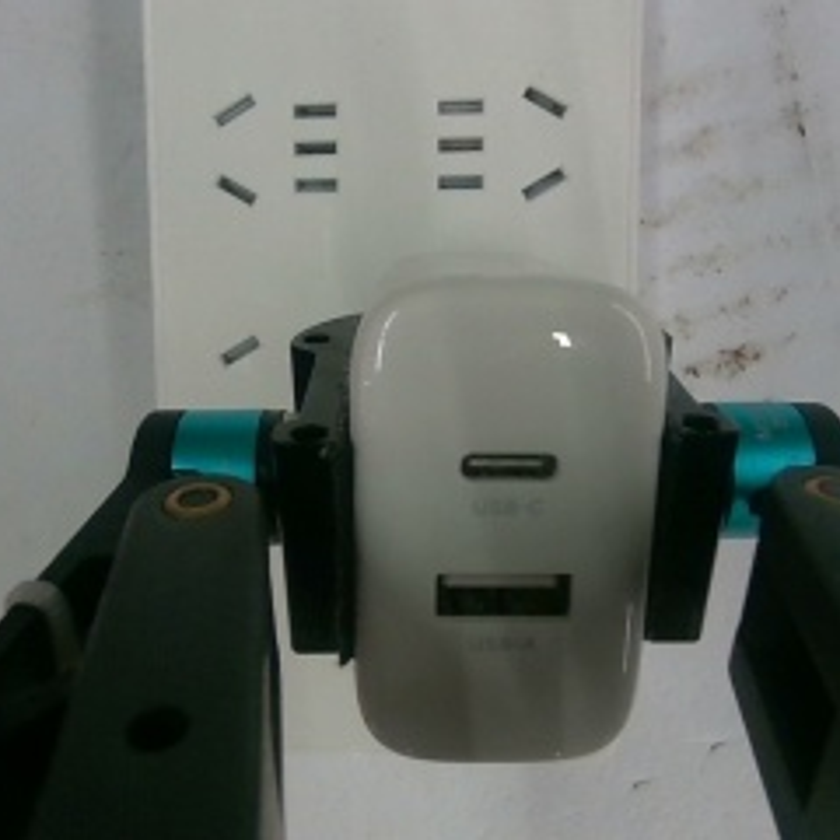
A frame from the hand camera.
**Estimate the white USB charger at 505,526's real width, not how big it looks in the image. Answer in m. Answer in a sentence.**
I'd estimate 0.032 m.

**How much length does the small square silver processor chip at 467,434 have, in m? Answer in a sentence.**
No small square silver processor chip in view, so I can't say.

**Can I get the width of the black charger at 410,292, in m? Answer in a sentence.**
This image doesn't seem to have a black charger in it.

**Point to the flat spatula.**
I can't tell, because I don't see any flat spatula.

